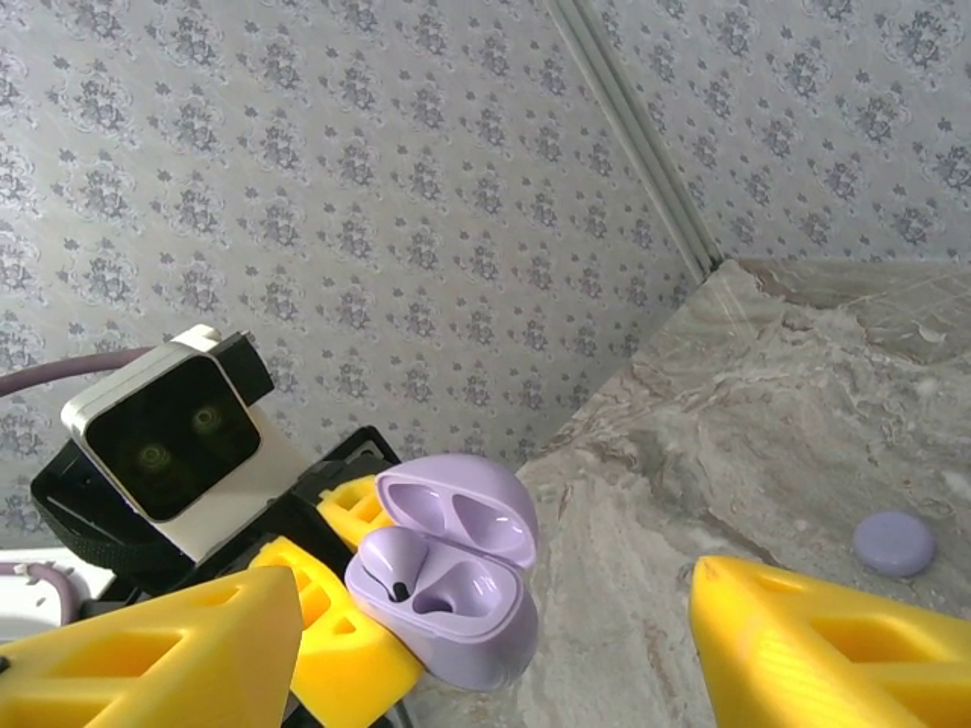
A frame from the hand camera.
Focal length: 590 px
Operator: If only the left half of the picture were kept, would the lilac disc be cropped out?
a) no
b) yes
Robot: b
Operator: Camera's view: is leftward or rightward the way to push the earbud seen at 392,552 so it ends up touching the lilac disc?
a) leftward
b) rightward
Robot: b
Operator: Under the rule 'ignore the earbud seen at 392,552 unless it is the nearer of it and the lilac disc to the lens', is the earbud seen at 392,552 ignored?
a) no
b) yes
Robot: a
